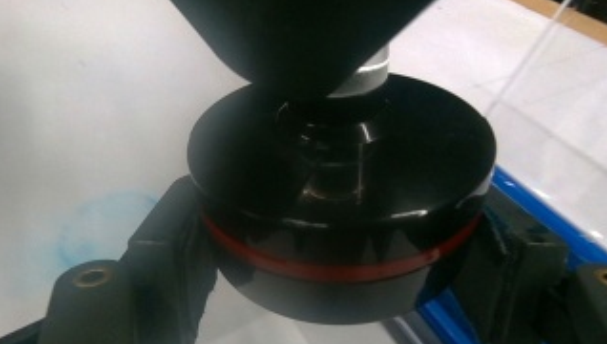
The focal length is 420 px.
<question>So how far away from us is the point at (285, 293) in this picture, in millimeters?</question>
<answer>Roughly 74 millimeters.</answer>
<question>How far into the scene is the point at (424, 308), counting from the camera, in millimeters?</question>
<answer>It's about 141 millimeters away.</answer>
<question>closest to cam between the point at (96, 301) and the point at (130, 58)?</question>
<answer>The point at (96, 301), it seems.</answer>
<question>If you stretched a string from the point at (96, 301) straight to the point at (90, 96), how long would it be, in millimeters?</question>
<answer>Best guess: 215 millimeters.</answer>
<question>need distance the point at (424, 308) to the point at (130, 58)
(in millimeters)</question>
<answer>roughly 243 millimeters</answer>
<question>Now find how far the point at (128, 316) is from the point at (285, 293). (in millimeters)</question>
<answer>Approximately 27 millimeters.</answer>
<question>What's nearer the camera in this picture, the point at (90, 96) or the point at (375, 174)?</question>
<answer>The point at (375, 174) is closer to the camera.</answer>
